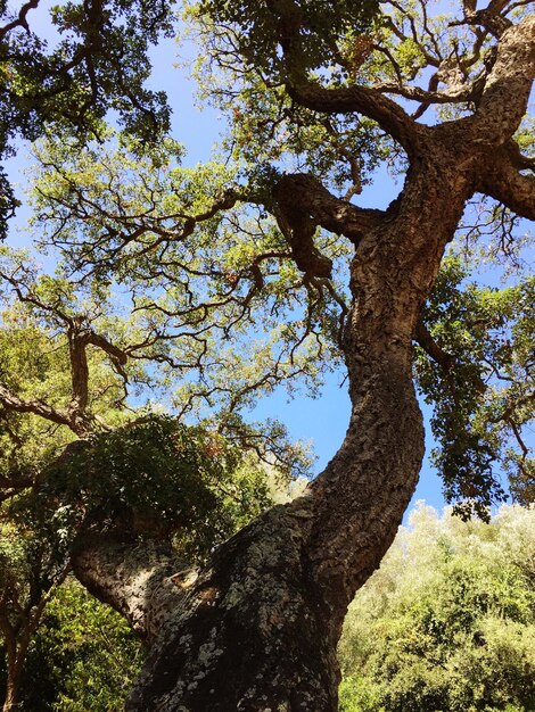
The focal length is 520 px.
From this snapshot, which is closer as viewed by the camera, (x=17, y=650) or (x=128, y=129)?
(x=128, y=129)

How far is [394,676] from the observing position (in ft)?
48.1

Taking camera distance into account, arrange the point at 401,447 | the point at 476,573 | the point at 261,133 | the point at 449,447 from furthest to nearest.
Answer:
the point at 476,573 > the point at 261,133 > the point at 449,447 > the point at 401,447

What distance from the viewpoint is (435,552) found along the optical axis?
64.0ft

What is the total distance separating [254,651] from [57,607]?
895cm

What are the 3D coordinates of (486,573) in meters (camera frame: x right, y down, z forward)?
(6.90, 6.87, 16.31)

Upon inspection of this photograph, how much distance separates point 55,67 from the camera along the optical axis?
625 cm

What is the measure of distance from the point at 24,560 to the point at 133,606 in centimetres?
611

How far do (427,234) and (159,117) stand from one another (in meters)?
4.23

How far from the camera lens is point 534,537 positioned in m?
19.1

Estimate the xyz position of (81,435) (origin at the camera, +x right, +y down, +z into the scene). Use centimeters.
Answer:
(-279, 118, 775)

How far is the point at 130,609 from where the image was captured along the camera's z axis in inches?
137

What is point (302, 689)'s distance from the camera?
1991 mm

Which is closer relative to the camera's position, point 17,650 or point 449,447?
point 449,447

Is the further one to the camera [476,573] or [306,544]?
[476,573]

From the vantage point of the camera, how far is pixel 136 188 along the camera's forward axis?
984cm

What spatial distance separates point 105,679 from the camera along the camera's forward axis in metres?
8.71

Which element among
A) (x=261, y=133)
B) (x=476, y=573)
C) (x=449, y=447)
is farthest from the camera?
(x=476, y=573)

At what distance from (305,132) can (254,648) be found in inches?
322

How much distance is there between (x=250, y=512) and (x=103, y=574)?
11.8 feet

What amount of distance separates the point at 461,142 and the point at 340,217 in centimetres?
138

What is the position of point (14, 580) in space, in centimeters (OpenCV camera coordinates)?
(-430, 382, 880)

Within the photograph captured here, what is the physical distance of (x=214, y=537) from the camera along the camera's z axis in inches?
215
